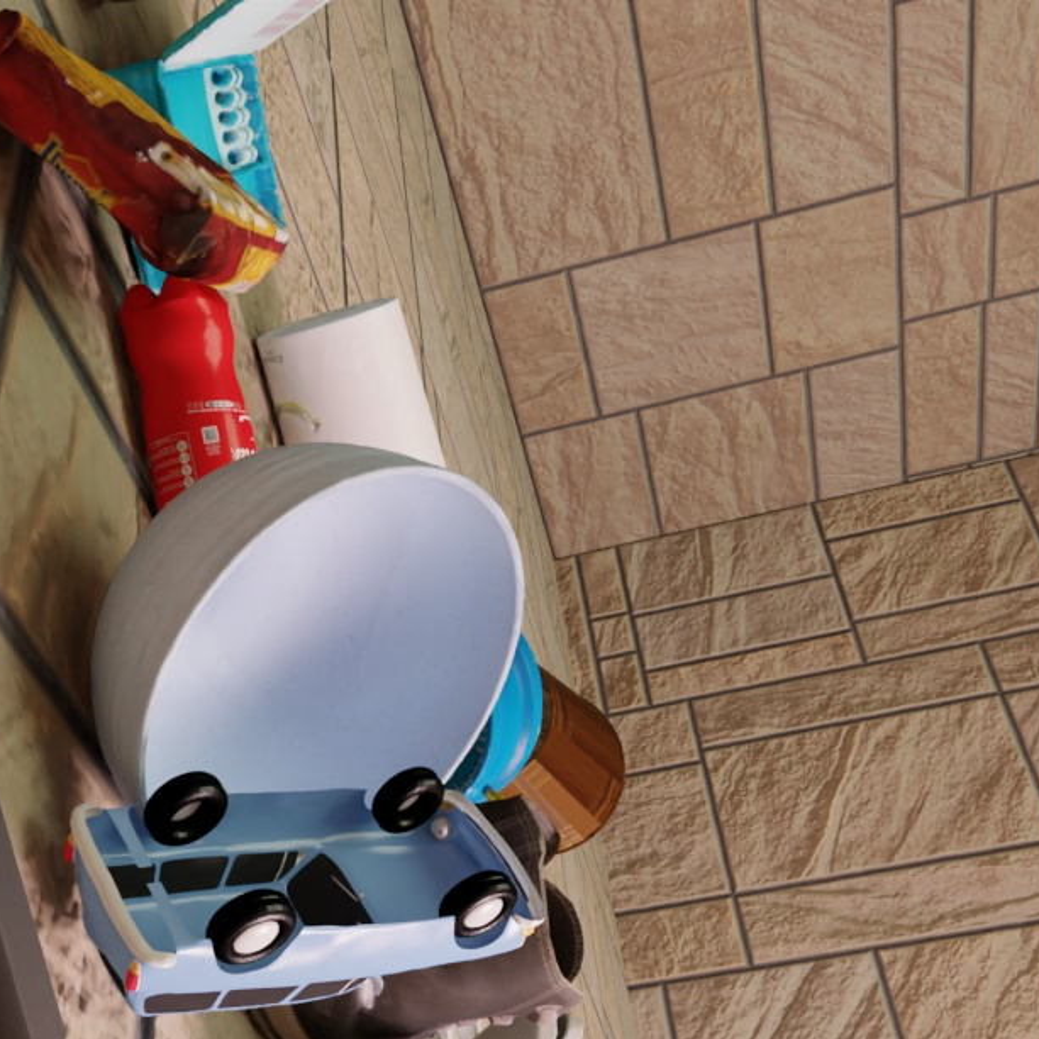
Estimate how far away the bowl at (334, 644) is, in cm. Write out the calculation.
Endpoints: (94, 627), (522, 627)
Actual size ≈ 13.6 cm
Apparent size = 522 - 94 = 428 px
Focal length ≈ 1560 px
Distance = focal length × actual size / apparent size = 1560 × 13.6 / 428 = 49.6 cm
